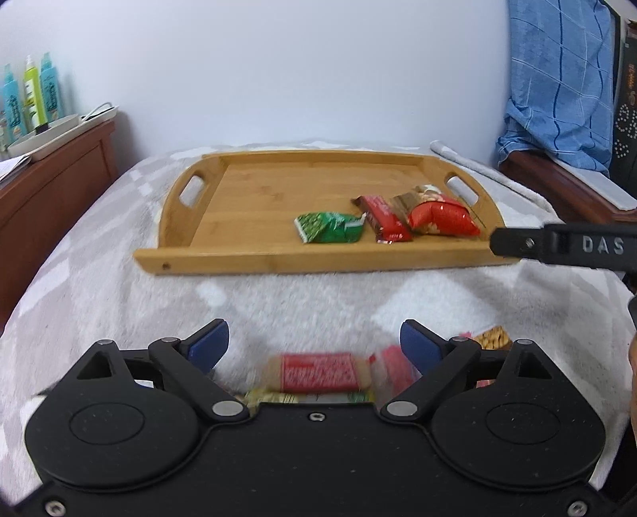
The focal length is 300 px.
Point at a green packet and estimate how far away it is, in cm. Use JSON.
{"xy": [328, 227], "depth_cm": 25.5}
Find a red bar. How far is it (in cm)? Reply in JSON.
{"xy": [384, 218], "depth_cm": 27.9}
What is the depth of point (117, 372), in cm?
6.7
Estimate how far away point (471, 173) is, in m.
0.499
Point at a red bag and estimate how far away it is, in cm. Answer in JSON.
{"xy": [442, 218], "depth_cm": 26.9}
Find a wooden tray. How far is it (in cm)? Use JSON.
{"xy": [318, 260], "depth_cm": 24.1}
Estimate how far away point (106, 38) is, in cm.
41.4
